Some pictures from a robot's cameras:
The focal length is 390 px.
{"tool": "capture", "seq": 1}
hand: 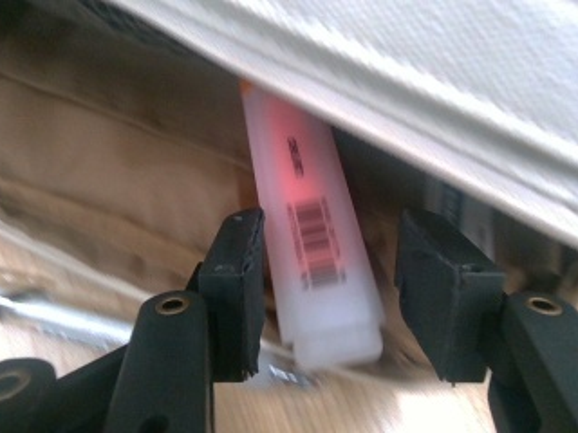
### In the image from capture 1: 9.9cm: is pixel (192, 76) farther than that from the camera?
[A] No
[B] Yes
[B] Yes

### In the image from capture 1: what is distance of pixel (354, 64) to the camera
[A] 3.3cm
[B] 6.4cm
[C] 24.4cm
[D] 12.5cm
[B] 6.4cm

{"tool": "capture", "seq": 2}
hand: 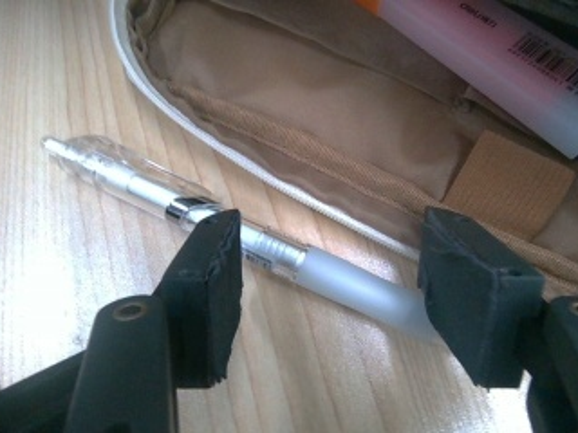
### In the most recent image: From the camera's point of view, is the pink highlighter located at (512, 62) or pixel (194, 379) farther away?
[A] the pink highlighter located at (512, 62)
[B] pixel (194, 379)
[A] the pink highlighter located at (512, 62)

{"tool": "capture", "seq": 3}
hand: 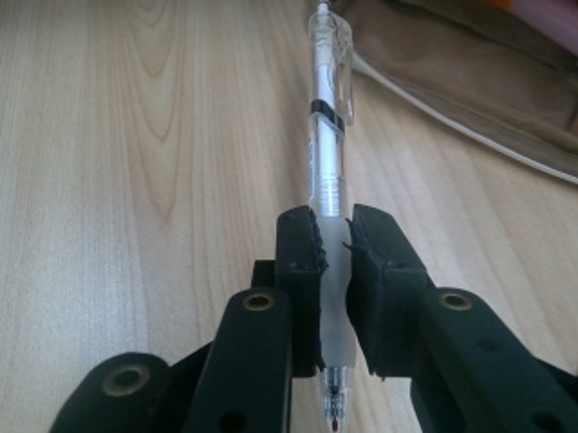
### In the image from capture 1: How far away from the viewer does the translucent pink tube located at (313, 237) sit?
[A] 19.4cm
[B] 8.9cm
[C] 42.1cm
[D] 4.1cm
[B] 8.9cm

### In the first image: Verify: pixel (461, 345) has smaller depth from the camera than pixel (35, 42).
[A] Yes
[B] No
[A] Yes

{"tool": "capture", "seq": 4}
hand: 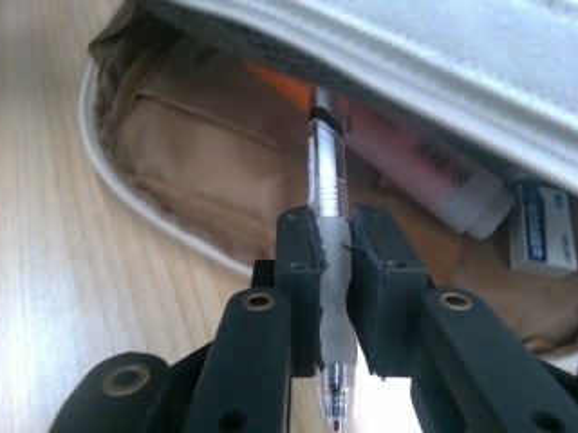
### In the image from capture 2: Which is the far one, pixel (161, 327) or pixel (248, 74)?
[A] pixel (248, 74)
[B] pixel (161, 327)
[A] pixel (248, 74)

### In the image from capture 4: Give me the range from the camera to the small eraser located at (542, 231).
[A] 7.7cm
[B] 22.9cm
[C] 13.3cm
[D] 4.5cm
[C] 13.3cm

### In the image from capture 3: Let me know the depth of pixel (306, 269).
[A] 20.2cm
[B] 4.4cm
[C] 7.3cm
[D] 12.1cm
[C] 7.3cm

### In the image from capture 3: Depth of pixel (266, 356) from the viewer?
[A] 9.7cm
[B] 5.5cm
[B] 5.5cm

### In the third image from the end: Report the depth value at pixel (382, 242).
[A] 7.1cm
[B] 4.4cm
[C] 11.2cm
[C] 11.2cm

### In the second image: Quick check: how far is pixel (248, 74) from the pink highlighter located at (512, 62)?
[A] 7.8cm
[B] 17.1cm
[A] 7.8cm

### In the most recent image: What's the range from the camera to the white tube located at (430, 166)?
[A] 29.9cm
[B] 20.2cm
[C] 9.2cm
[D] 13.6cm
[D] 13.6cm

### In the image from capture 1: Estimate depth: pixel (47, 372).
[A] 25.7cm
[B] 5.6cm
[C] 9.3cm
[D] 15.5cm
[B] 5.6cm

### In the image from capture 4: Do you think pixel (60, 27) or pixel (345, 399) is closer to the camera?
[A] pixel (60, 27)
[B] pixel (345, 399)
[B] pixel (345, 399)

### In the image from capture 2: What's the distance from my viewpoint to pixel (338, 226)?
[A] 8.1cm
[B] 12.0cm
[B] 12.0cm

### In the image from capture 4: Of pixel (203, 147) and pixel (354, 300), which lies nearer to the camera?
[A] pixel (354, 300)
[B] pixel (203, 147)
[A] pixel (354, 300)

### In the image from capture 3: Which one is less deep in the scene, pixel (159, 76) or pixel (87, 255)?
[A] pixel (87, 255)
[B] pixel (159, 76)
[A] pixel (87, 255)

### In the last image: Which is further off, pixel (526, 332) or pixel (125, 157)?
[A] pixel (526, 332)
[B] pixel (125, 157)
[B] pixel (125, 157)

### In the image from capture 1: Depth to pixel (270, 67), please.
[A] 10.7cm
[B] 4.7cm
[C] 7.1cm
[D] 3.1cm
[C] 7.1cm

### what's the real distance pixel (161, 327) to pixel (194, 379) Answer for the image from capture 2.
1.6cm

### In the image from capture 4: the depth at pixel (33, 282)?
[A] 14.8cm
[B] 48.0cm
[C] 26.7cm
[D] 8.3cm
[A] 14.8cm

